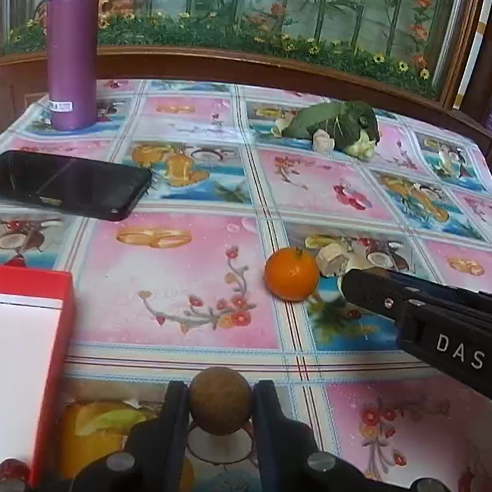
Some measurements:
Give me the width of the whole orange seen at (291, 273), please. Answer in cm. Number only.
3.4
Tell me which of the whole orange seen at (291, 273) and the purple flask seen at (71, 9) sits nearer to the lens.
whole orange
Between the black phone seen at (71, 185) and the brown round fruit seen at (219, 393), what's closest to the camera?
brown round fruit
